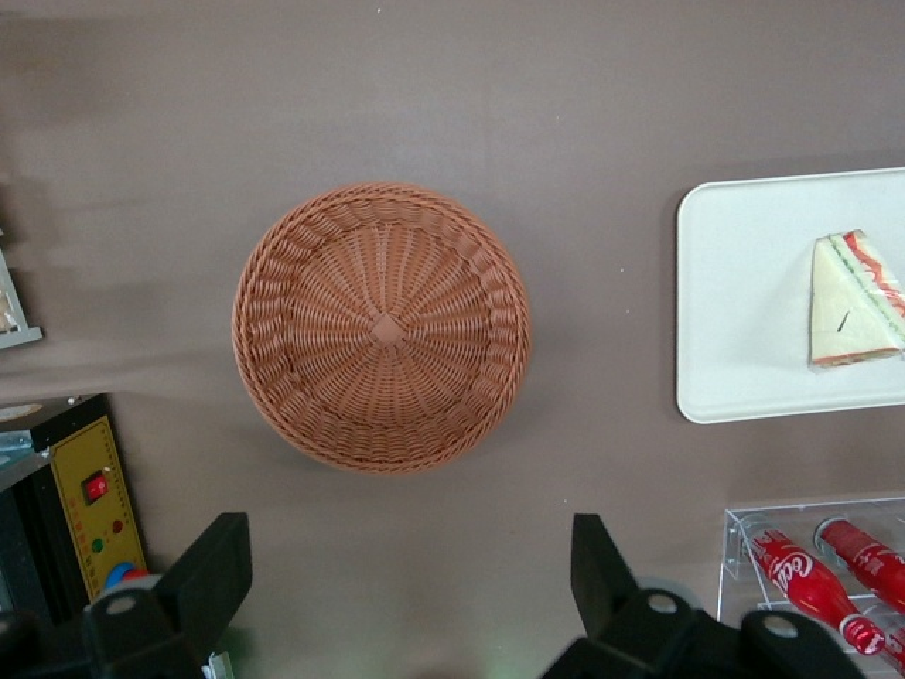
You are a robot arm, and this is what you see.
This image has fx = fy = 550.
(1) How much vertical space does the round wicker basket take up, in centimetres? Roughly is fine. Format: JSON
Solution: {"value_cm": 6}
